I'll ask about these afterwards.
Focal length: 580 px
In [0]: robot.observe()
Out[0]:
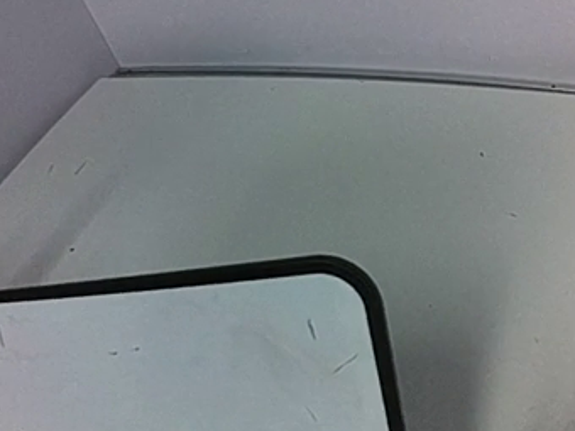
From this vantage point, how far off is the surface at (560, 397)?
I'd estimate 32.6 centimetres.

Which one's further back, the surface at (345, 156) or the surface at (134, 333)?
The surface at (345, 156) is more distant.

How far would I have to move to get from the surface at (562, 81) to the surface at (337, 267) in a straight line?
Roughly 46.2 centimetres in a straight line.

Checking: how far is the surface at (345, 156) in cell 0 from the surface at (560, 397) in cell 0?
Best guess: 30.9 centimetres.

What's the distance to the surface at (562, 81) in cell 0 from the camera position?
I'd say 54.5 centimetres.

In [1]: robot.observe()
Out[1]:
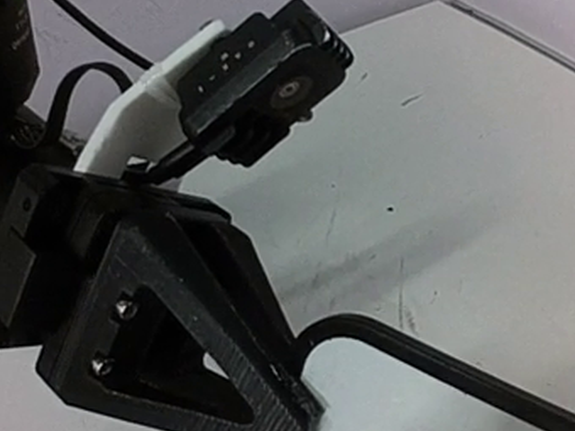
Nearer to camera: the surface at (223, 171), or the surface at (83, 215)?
The surface at (83, 215).

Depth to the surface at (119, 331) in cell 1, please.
16.7 centimetres, roughly.

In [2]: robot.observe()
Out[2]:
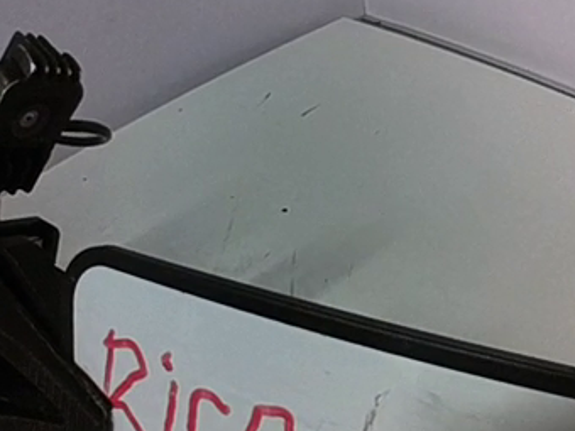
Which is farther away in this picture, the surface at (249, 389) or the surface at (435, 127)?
I'd go with the surface at (435, 127).

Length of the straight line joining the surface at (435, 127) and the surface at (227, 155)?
roughly 19.4 centimetres

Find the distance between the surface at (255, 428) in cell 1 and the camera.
I'd estimate 15.7 centimetres.

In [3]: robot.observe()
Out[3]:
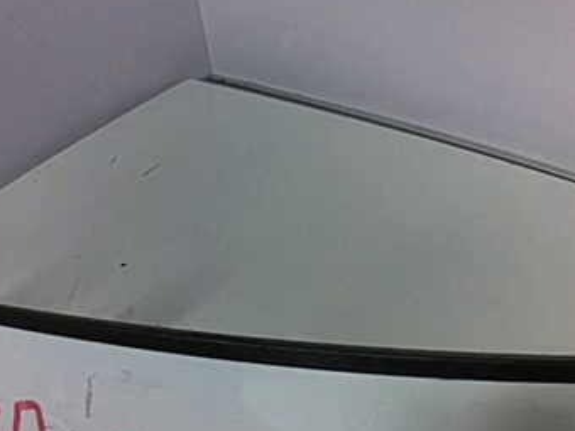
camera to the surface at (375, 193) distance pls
I'd estimate 51.8 centimetres.

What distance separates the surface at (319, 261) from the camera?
It's 45.5 centimetres away.

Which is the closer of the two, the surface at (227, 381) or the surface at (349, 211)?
The surface at (227, 381) is in front.

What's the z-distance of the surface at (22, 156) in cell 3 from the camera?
About 65.5 centimetres from the camera.

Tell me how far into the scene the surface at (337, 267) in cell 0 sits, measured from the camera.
Approximately 20.0 centimetres.

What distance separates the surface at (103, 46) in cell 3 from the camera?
About 68.9 centimetres.

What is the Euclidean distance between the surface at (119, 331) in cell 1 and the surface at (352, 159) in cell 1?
roughly 35.3 centimetres

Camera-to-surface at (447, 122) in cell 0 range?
Roughly 53.9 centimetres.

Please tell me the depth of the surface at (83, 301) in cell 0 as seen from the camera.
It's roughly 24.2 centimetres from the lens.

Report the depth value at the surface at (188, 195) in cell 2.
That's 50.5 centimetres.

